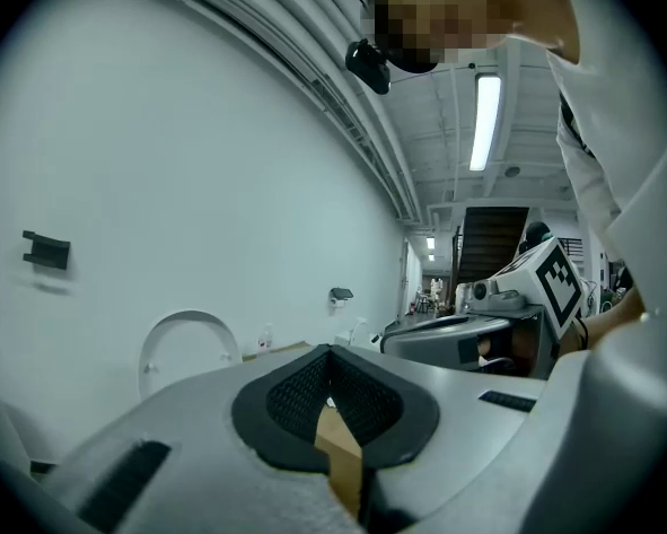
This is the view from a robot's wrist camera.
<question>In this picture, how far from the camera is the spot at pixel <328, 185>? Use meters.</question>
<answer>1.39m</answer>
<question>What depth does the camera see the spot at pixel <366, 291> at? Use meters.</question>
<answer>2.14m</answer>
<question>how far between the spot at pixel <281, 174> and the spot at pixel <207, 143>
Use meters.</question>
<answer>0.48m</answer>
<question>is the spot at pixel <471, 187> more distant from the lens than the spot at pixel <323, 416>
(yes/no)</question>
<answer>yes</answer>
